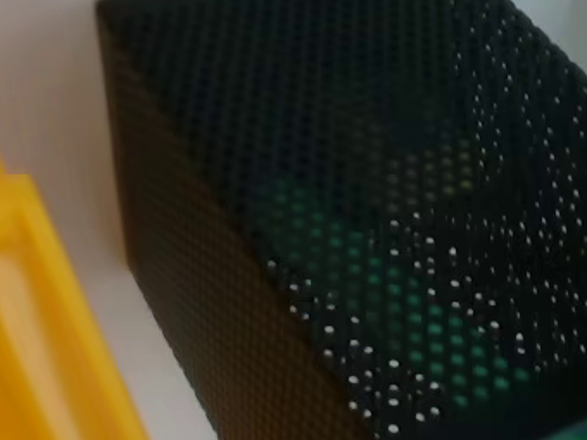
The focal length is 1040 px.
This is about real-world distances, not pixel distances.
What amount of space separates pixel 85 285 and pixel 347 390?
0.116 meters

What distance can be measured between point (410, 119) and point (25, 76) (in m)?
0.071

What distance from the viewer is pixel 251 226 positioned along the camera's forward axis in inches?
5.93

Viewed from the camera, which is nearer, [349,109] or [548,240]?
[548,240]

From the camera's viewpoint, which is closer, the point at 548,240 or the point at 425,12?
the point at 548,240

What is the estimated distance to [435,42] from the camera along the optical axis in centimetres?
18.3

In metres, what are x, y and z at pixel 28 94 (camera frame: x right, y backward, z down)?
(-0.047, -0.195, -0.022)

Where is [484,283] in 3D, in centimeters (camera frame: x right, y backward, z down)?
(2.6, -14.2, 0.9)

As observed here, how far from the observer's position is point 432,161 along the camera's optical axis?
16.0 centimetres

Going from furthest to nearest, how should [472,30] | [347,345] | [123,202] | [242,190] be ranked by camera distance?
[123,202] > [472,30] > [242,190] > [347,345]

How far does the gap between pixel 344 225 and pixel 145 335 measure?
116mm

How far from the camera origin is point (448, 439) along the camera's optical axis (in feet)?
0.408

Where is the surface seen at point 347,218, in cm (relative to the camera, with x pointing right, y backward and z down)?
(0.8, -15.1, 0.0)

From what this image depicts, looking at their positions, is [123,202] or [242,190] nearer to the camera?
[242,190]

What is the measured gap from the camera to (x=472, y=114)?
0.169 metres

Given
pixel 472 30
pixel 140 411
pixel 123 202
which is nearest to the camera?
pixel 472 30

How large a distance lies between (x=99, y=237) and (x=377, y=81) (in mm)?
80

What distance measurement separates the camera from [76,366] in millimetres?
128

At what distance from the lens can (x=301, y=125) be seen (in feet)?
0.544

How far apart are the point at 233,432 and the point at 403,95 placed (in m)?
0.067

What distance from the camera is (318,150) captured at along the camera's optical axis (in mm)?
161

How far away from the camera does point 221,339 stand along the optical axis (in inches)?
6.93
